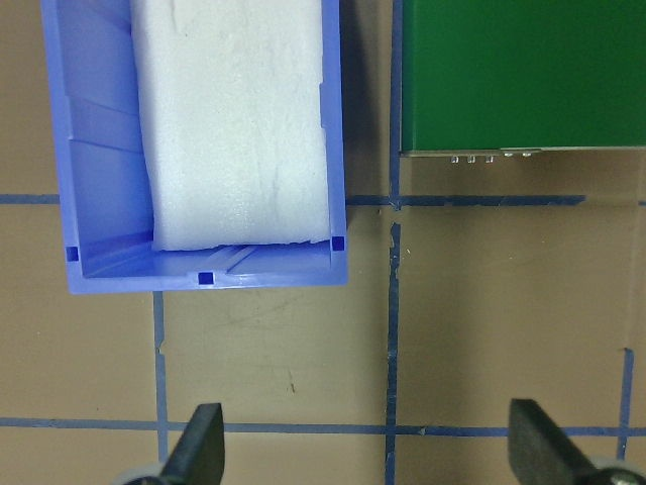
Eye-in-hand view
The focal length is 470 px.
With 0.3 m more along my pointing direction, would I still be short of the blue bin at (106, 207)?
A. No
B. Yes
A. No
Determine if the blue bin at (106, 207) is positioned left of the end effector.
A. Yes
B. No
A. Yes
